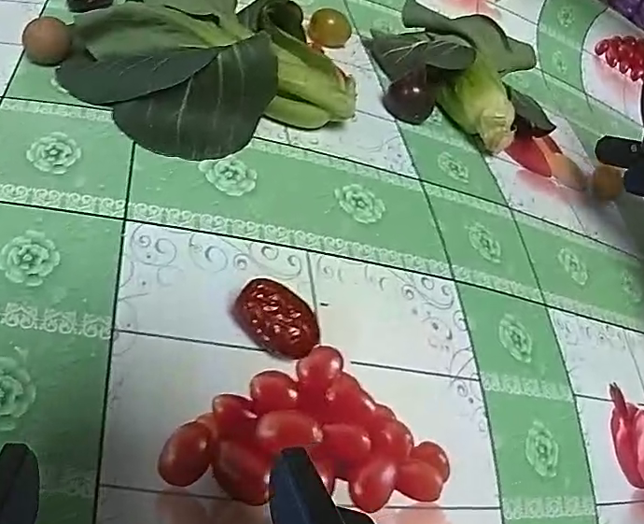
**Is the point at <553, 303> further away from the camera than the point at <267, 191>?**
yes

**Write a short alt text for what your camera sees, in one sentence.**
Leafy greens and small round fruits rest on a green and white tablecloth printed with flowers and fruit.

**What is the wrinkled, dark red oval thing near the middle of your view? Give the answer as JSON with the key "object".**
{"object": "dried red date"}

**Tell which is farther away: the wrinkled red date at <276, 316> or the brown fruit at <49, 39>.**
brown fruit

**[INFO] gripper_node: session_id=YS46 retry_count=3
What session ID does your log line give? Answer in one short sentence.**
The session ID is YS46.

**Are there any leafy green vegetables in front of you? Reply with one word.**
Yes

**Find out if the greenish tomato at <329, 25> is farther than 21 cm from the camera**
yes

